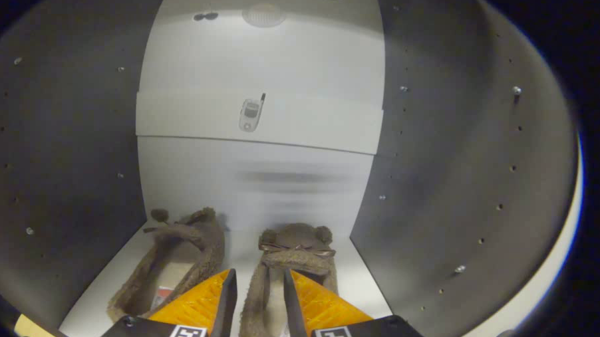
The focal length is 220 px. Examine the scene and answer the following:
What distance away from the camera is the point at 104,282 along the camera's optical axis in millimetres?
129

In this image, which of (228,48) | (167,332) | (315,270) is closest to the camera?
(167,332)

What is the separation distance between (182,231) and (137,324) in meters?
0.122

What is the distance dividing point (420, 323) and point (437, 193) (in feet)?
0.456

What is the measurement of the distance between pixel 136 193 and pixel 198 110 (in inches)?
6.43

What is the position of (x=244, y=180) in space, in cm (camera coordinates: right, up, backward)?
(-7.3, -1.8, -28.2)

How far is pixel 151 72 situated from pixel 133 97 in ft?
0.152

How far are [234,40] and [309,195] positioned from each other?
26.3cm

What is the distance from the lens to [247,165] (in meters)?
0.276

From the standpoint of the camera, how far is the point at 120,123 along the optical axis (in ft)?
0.647

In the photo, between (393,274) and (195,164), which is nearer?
(393,274)

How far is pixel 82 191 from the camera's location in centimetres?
13.4

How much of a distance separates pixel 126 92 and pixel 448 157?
0.359 meters

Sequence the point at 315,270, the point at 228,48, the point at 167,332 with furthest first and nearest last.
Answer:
the point at 228,48 > the point at 315,270 > the point at 167,332

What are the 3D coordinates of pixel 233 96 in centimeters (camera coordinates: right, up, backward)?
(-7.9, 10.4, -24.8)

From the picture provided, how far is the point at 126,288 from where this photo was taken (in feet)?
0.304

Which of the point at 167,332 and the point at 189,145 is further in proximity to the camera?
the point at 189,145

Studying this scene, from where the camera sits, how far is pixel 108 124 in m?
0.172

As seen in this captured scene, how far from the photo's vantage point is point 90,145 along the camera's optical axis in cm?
14.5

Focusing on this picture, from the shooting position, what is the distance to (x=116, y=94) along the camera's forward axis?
175 millimetres

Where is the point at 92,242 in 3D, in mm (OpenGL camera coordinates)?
(-220, -87, -140)

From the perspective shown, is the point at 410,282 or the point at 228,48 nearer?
the point at 410,282

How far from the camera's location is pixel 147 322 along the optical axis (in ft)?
0.164
